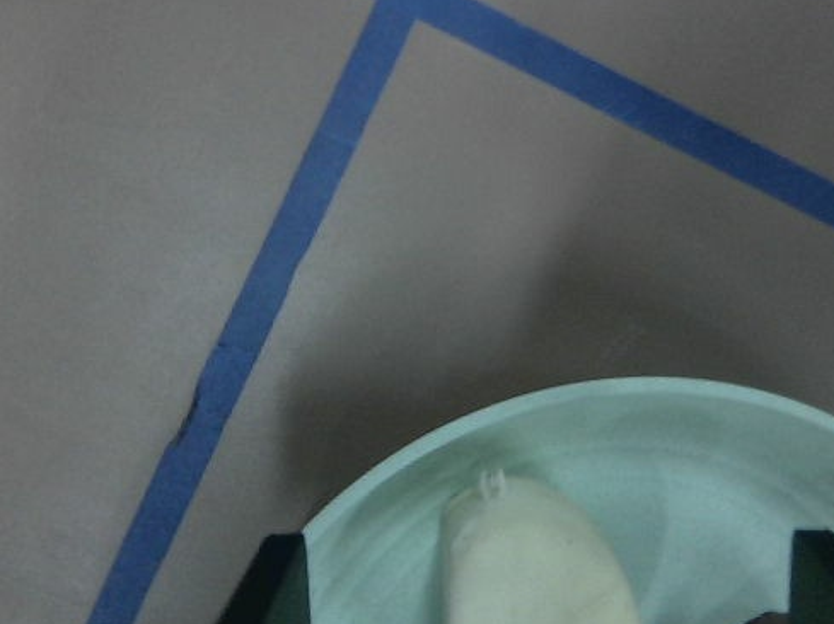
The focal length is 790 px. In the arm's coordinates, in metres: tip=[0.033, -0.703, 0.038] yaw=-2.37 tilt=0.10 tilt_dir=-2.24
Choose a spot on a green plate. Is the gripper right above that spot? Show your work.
Green plate: at (700, 476)
Spot straight below the gripper: (543, 549)
Offset right in the picture ≈ 0.044 m
Offset up in the picture ≈ 0.003 m
Picture right, in the arm's axes = (cos(yaw), sin(yaw)) = (cos(-2.37), sin(-2.37)) = (-0.717, -0.697)
Picture up, in the arm's axes = (-sin(yaw), cos(yaw)) = (0.697, -0.717)
Move = offset right · picture right + offset up · picture up = 0.044 · (-0.717, -0.697) + 0.003 · (0.697, -0.717) = (-0.029, -0.033) m
Target = tip + move = (0.033, -0.703) + (-0.029, -0.033) = (0.004, -0.736) m
Distance to move = √((-0.029)² + (-0.033)²) = 0.044 m
Lined up (within 0.02 m)? 0.044 ≥ 0.02, so no
